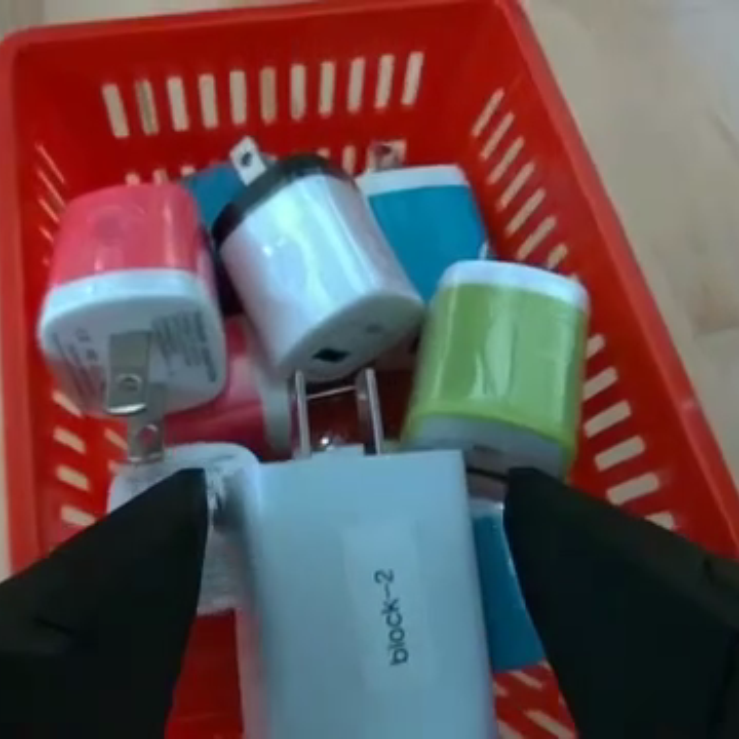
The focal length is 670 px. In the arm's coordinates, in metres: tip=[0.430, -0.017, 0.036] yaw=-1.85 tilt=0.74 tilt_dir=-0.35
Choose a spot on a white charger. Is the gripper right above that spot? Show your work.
White charger: pixel (362, 575)
Spot straight below the gripper: (363, 491)
Gap right in the picture ≈ -0.003 m
Gap up in the picture ≈ -0.015 m
Picture right, in the arm's axes = (cos(yaw), sin(yaw)) = (cos(-1.85), sin(-1.85)) = (-0.276, -0.961)
Picture up, in the arm's axes = (-sin(yaw), cos(yaw)) = (0.961, -0.276)
Move = gap right × picture right + gap up × picture up = -0.003 × (-0.276, -0.961) + (-0.015) × (0.961, -0.276) = (-0.014, 0.007) m
Goal = tip + move = (0.430, -0.017) + (-0.014, 0.007) = (0.416, -0.010) m
Distance to move = √((-0.014)² + 0.007²) = 0.016 m
Lined up (within 0.02 m)? 0.016 < 0.02, so yes
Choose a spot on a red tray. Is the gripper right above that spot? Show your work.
Red tray: pixel (23, 269)
Spot straight below the gripper: (363, 491)
Gap right in the picture ≈ -0.056 m
Gap up in the picture ≈ 0.034 m
Picture right, in the arm's axes = (cos(yaw), sin(yaw)) = (cos(-1.85), sin(-1.85)) = (-0.276, -0.961)
Picture up, in the arm's axes = (-sin(yaw), cos(yaw)) = (0.961, -0.276)
Move = gap right × picture right + gap up × picture up = -0.056 × (-0.276, -0.961) + 0.034 × (0.961, -0.276) = (0.048, 0.044) m
Goal = tip + move = (0.430, -0.017) + (0.048, 0.044) = (0.478, 0.027) m
Distance to move = √(0.048² + 0.044²) = 0.065 m
Lined up (within 0.02 m)? 0.065 ≥ 0.02, so no
